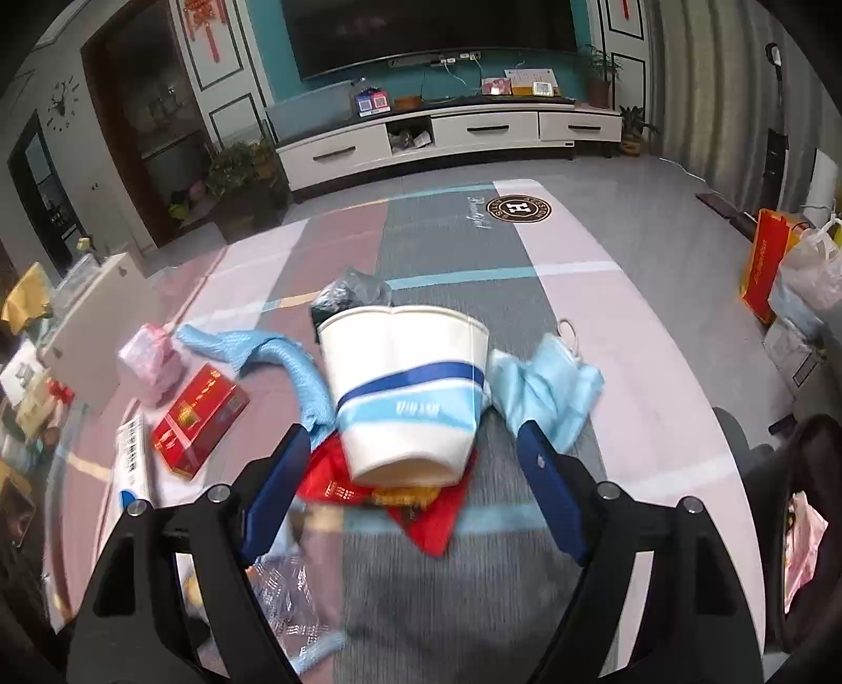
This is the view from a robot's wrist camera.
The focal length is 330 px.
How broad is the white paper cup, in inches? Digits only.
3

Compare the depth of the red wrapper and the black bag. Which is farther?
black bag

What's the z-distance of the blue face mask from the camera, in inches? Digits only.
6

